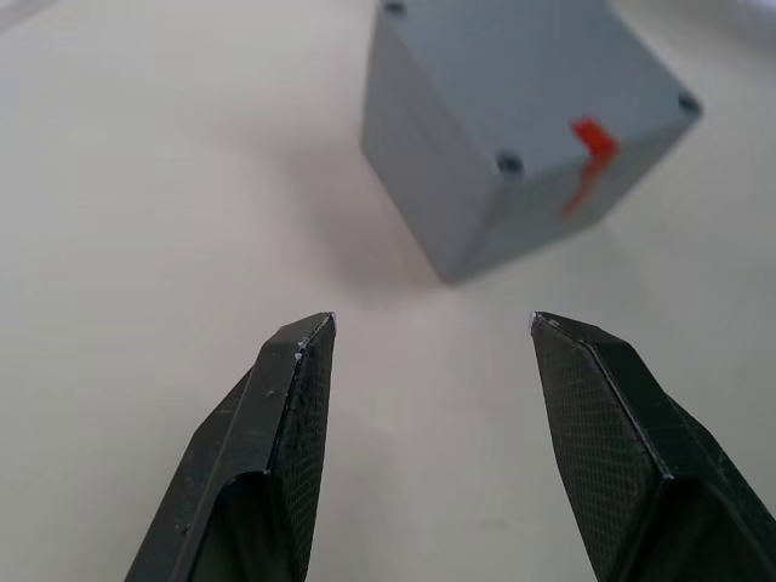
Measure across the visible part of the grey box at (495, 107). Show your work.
Real span ≈ 9.8 cm
Opposite edges: (381, 179), (625, 27)
Span in pixels = √((625 - 381)² + (179 - 27)²) = 287 px
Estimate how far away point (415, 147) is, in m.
0.152
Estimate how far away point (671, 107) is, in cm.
14.6
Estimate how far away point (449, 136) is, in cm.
13.3
